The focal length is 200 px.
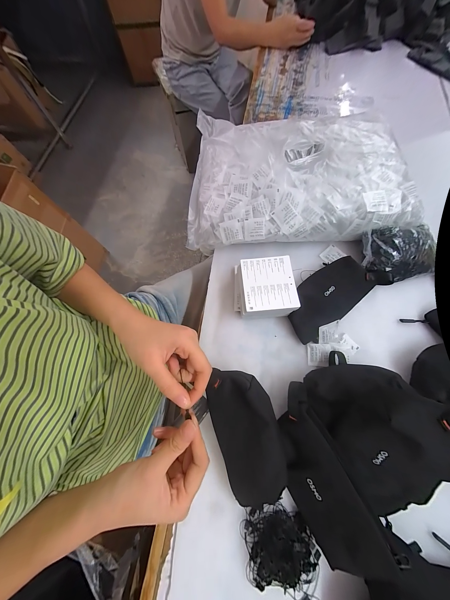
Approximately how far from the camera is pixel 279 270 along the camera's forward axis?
353mm

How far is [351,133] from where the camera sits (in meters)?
0.431

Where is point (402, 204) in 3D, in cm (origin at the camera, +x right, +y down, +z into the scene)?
(32.6, -17.5, 36.0)

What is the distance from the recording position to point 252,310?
0.327m

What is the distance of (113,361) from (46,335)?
119mm

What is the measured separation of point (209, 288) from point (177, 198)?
4.533 feet

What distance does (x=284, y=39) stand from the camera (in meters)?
0.683

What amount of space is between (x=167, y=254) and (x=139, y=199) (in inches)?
25.35

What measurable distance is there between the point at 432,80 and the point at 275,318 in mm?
927

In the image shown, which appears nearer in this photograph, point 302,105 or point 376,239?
point 376,239

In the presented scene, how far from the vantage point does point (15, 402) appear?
0.176 meters

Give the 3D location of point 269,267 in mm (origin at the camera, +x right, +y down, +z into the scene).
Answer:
(80, -58, 355)

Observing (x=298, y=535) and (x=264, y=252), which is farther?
(x=264, y=252)

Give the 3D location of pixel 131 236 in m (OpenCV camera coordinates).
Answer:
(-0.710, -0.483, 1.486)

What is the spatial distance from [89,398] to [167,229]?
141.3 centimetres

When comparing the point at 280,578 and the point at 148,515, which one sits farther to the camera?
the point at 280,578

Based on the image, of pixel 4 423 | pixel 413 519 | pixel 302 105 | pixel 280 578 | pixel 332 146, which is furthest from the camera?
pixel 302 105

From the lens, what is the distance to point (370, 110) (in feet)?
1.957

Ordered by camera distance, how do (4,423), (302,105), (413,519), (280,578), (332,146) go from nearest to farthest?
(4,423), (280,578), (413,519), (332,146), (302,105)

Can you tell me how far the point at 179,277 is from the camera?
0.496 m

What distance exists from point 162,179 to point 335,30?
128.6cm

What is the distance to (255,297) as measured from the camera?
33.7cm

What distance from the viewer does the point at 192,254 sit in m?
1.342
